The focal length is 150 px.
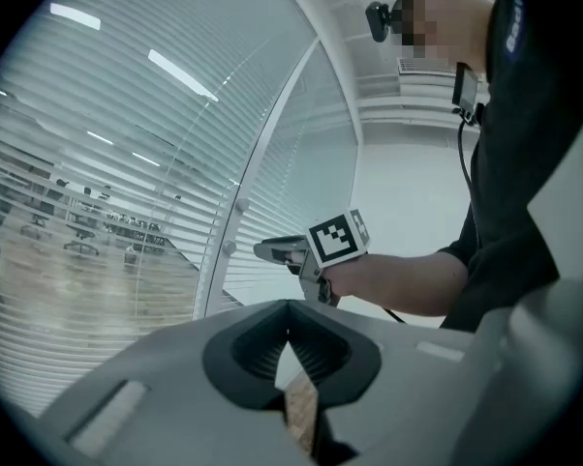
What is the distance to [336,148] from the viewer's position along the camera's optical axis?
778 mm

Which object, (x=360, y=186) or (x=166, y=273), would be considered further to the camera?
(x=360, y=186)

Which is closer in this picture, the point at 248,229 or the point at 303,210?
the point at 248,229

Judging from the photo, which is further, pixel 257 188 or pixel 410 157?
pixel 410 157

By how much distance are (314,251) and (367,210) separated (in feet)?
3.573

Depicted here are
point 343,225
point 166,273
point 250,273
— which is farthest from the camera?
point 250,273

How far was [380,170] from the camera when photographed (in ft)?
3.732

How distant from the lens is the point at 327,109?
635 mm

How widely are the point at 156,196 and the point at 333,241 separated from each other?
12.32 inches

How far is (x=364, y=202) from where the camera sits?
1117 millimetres

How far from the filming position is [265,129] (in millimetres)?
355

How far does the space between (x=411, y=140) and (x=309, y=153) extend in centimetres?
138.6

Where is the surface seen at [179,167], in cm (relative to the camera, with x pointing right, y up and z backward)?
(-21.7, 12.7, -22.8)

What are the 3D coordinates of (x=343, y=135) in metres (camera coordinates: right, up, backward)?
(0.345, 0.645, -0.832)

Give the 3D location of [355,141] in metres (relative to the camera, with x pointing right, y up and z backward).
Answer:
(0.541, 0.766, -1.048)

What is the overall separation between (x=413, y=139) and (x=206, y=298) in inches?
78.02

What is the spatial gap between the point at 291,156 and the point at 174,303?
1.844 ft

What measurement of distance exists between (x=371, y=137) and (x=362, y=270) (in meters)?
1.694

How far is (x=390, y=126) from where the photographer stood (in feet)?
4.036

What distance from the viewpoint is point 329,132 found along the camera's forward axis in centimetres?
68.3

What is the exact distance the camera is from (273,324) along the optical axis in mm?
85

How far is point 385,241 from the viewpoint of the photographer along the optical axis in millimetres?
973

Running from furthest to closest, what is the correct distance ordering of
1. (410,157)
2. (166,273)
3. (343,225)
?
(410,157) → (166,273) → (343,225)
